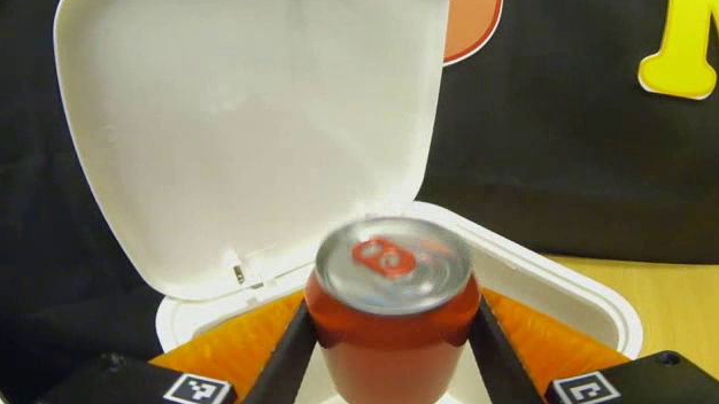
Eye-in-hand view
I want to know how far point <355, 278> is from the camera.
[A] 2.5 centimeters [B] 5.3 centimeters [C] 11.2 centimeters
C
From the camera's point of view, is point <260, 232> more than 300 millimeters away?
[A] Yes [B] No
B
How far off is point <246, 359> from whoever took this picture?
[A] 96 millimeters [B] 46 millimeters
A
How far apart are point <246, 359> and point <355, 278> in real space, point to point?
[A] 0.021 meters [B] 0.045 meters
B
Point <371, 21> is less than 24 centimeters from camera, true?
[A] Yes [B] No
A
